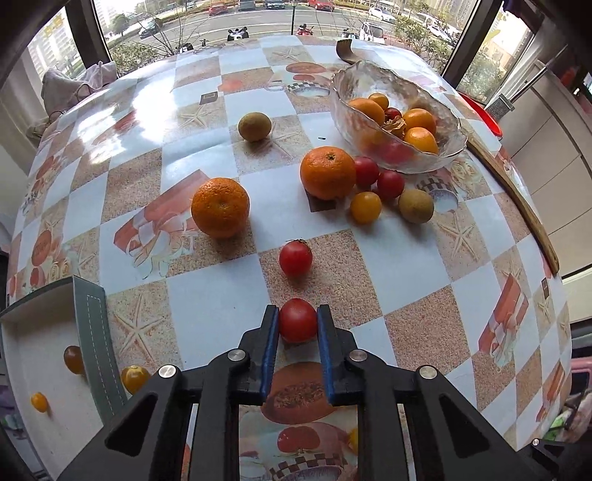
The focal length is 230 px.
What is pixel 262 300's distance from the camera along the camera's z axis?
0.444ft

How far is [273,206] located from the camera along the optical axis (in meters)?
0.156

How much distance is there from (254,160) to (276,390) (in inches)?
6.49

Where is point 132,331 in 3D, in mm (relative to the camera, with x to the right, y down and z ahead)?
(-114, 54, 120)

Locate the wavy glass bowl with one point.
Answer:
(344,100)

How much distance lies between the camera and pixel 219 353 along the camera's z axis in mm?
123

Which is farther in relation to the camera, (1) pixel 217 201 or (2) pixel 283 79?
(2) pixel 283 79

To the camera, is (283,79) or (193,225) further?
(283,79)

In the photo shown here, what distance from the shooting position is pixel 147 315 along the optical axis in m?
0.125

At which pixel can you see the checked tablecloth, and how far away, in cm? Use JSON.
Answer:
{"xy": [403, 255], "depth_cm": 15.1}

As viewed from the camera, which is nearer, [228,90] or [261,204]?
[261,204]

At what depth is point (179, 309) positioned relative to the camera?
5.07 inches

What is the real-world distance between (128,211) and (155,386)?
0.153 m

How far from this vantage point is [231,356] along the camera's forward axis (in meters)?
0.075

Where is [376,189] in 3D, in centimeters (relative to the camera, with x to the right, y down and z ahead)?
(6.2, -4.9, 16.7)

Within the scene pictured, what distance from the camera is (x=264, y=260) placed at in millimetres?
143

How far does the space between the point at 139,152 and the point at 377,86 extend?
25.0cm

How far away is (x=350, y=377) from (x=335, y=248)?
0.303ft

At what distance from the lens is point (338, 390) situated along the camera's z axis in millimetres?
64
